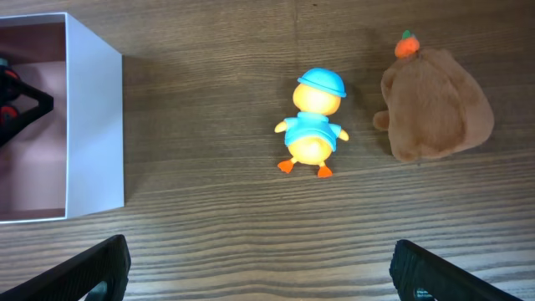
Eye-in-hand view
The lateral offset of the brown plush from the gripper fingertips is 6 in to the right.
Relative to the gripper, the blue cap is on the right.
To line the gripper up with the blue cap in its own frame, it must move 1 in up.
